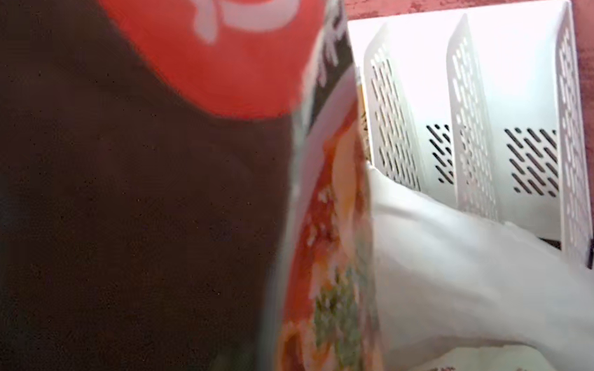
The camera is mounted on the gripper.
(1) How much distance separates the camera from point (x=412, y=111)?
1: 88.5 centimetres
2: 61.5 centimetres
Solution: 2
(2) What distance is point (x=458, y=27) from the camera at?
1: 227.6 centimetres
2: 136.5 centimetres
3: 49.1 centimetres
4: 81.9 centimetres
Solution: 3
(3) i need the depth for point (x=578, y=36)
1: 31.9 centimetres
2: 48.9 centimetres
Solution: 2
